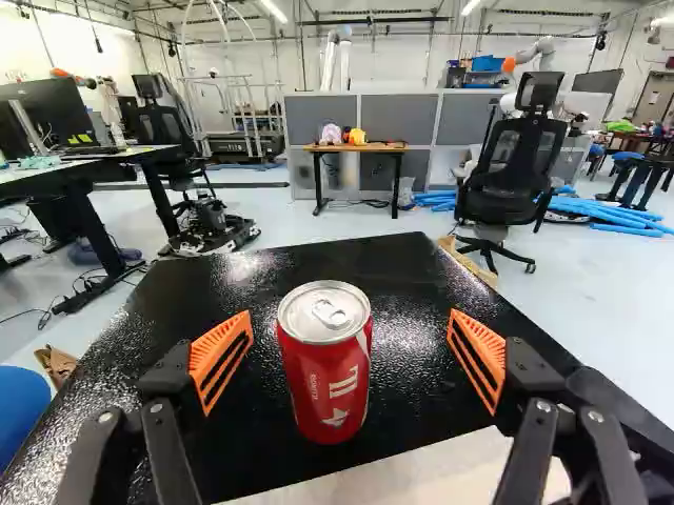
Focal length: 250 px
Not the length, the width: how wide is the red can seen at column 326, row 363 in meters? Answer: That'd be about 0.05 meters.
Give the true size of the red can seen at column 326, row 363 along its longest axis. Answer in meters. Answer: Somewhere around 0.11 meters.
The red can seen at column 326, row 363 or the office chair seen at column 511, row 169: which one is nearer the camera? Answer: The red can is closest.
